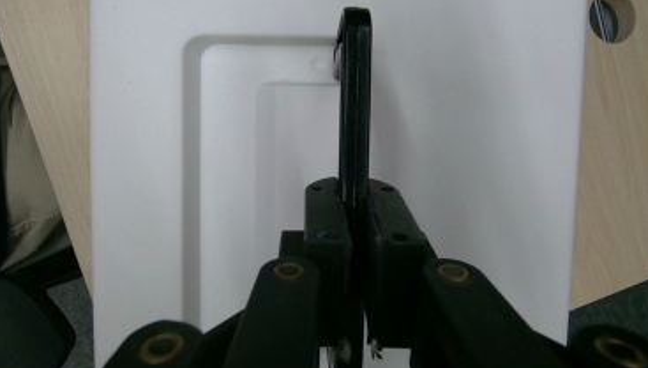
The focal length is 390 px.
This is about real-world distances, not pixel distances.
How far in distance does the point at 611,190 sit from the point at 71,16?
49.7cm

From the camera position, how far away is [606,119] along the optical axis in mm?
369

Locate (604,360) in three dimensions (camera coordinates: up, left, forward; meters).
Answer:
(-0.025, -0.039, 0.055)

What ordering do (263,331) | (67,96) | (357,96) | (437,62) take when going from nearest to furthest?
(263,331)
(357,96)
(437,62)
(67,96)

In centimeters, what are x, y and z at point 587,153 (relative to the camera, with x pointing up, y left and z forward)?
(2.9, -24.7, 36.7)

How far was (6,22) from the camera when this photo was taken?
0.279 metres

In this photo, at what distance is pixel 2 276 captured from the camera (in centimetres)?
27.1

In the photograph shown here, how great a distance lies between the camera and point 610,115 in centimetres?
37.0

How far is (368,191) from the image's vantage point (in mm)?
95

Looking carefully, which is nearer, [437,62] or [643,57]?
[437,62]

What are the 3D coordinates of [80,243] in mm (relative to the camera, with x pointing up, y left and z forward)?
(-47, 192, 294)

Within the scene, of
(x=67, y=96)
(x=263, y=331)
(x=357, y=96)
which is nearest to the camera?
(x=263, y=331)

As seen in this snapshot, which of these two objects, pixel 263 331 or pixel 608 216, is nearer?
pixel 263 331

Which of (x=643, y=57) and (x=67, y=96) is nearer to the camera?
(x=67, y=96)

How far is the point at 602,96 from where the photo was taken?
1.205ft

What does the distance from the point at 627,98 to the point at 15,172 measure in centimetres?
58.4

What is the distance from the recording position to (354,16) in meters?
0.088

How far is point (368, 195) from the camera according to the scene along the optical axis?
9.6cm

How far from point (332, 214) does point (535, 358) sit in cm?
4.7

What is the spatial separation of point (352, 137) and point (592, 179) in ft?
1.219

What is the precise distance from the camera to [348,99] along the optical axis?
0.296 ft

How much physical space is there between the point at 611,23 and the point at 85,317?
1.080 meters

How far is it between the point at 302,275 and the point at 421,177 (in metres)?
0.112
